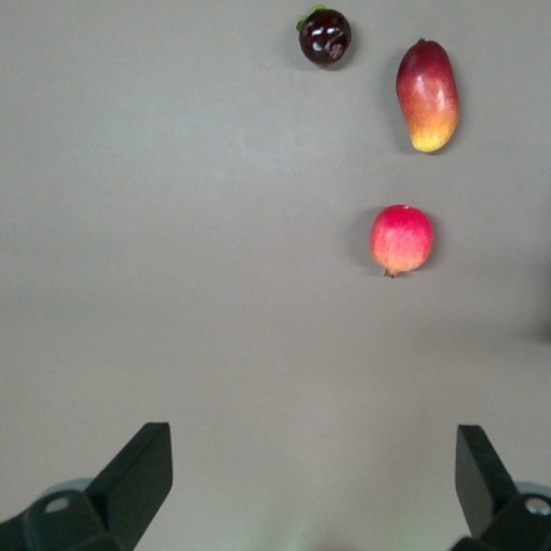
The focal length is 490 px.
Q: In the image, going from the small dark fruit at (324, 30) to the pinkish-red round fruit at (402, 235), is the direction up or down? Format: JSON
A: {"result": "down"}
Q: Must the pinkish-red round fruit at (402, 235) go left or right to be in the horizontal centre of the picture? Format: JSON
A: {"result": "left"}
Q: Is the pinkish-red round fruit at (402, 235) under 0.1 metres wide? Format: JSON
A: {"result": true}
